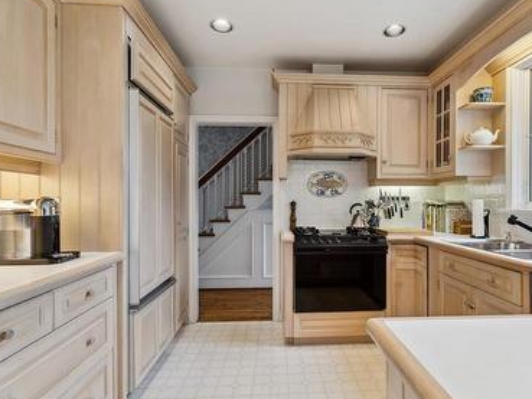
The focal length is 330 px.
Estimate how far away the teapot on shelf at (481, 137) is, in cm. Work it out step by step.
Endpoints: (463, 135), (498, 138)
Real size ~ 27.8 cm
Size in the image = sqrt((498 - 463)**2 + (138 - 135)**2) = 35 px
Distance = focal length * real size / size in the image = 330 * 27.8 / 35 = 262.1 cm
